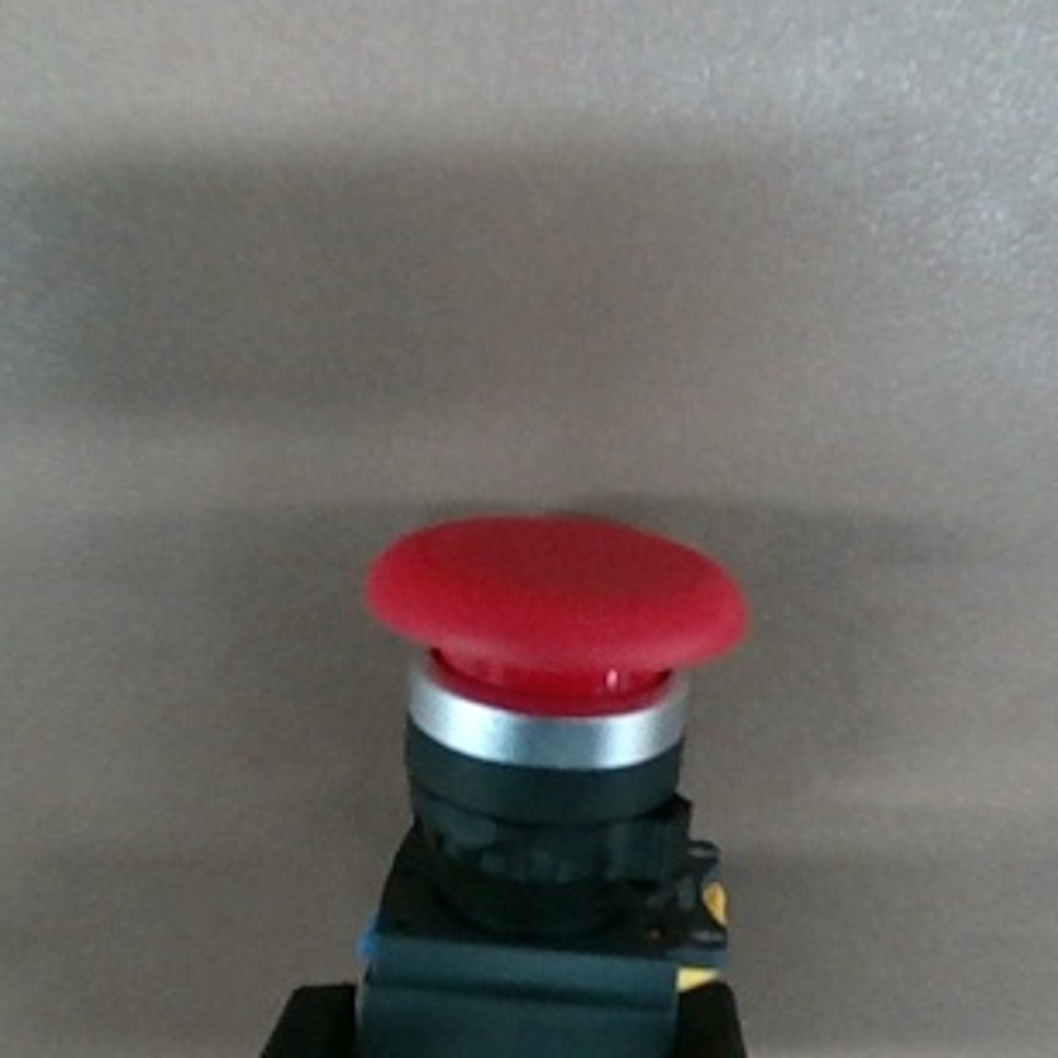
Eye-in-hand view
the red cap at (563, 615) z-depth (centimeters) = 13
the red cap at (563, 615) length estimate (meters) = 0.04
